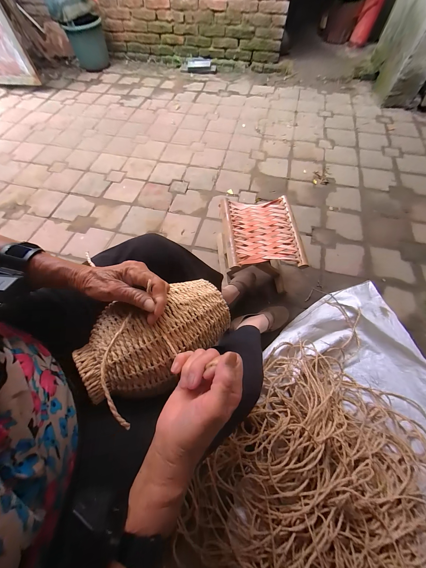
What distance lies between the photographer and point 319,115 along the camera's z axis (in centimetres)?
169.2

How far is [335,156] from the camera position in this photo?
1407 millimetres

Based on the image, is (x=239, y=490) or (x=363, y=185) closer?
(x=239, y=490)

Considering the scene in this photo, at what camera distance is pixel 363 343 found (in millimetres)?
778

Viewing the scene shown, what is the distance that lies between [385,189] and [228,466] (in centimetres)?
158.6

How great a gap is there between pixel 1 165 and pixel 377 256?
2288 millimetres

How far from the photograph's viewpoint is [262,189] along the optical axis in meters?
1.228

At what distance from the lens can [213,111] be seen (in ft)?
5.702

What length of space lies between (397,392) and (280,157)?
55.47 inches

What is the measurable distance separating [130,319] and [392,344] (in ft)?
3.002

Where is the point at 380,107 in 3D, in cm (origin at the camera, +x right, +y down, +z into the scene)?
(133.7, -141.1, 177.0)

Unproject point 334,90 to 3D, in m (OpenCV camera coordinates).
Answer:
(1.086, -1.733, 1.976)

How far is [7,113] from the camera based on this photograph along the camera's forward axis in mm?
1697

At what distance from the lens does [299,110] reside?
1.745m

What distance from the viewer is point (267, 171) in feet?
4.343

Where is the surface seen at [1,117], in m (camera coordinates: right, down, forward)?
(-1.744, -1.362, 1.706)

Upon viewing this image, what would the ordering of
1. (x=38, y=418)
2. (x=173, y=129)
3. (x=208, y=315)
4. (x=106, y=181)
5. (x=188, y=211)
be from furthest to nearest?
(x=173, y=129) → (x=106, y=181) → (x=188, y=211) → (x=208, y=315) → (x=38, y=418)

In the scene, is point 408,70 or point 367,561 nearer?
point 367,561

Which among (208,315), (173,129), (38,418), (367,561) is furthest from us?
(173,129)

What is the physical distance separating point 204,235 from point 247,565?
1088 mm

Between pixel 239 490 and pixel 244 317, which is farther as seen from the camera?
pixel 244 317

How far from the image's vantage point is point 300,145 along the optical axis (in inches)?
57.86

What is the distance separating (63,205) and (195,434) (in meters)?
1.417
